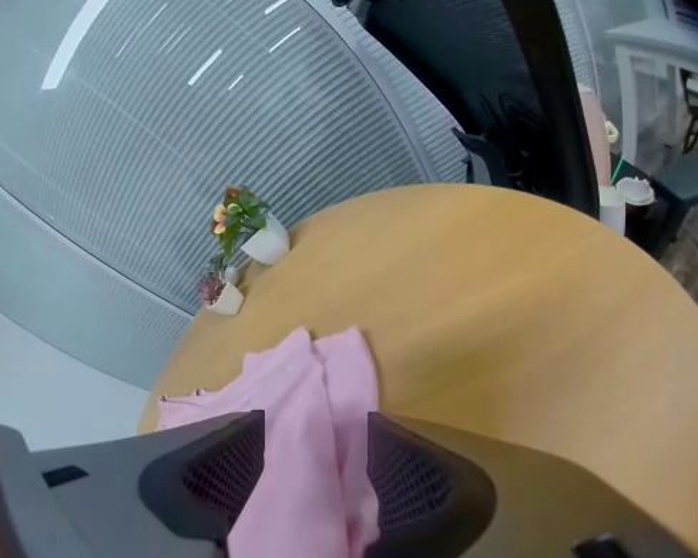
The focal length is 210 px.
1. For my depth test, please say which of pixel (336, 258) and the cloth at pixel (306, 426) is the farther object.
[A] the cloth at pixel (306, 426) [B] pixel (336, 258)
B
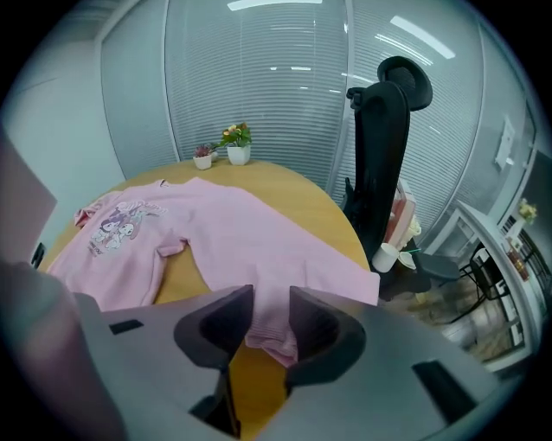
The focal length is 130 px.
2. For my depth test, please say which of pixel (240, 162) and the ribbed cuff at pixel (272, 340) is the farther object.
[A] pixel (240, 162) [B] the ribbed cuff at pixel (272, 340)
A
